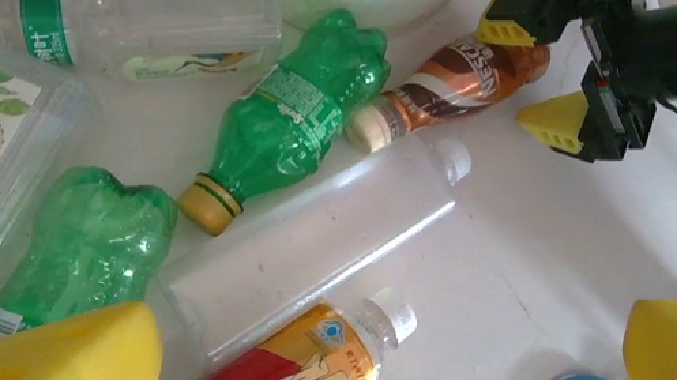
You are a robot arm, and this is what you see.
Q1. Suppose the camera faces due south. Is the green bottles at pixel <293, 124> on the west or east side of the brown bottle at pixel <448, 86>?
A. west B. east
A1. B

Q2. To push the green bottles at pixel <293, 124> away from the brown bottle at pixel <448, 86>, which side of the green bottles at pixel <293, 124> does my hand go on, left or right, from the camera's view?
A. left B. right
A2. B

